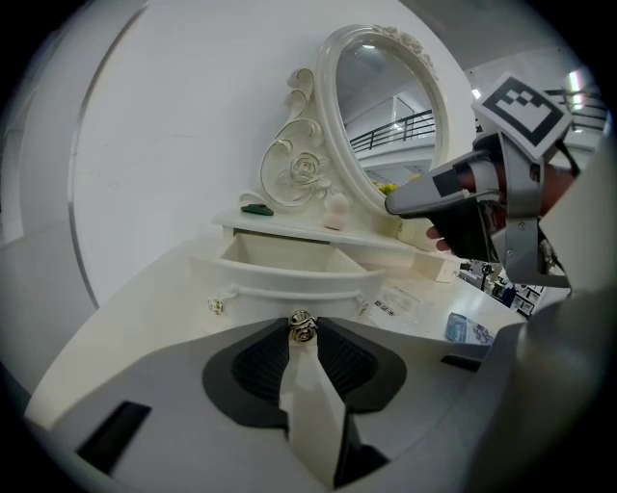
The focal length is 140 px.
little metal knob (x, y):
(302,328)
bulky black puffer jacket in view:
N
